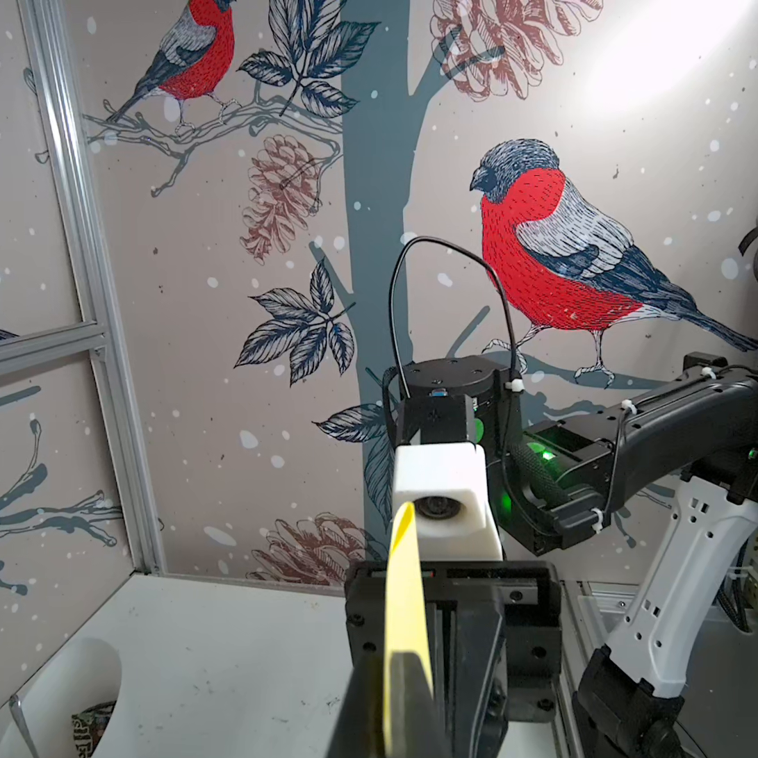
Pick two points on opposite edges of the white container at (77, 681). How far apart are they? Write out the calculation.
Actual size ≈ 10.2 cm
Edges: (30, 735), (136, 735)
Apparent size = 136 − 30 = 106 px
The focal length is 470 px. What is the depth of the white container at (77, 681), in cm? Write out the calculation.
Distance from the camera = focal length × actual size / apparent size = 470 × 10.2 / 106 = 45.2 cm
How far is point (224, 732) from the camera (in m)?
0.576
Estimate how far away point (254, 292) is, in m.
0.737
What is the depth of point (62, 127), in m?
0.678
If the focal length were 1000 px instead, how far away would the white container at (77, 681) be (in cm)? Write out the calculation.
Distance from the camera = focal length × actual size / apparent size = 1000 × 10.2 / 106 = 96.2 cm
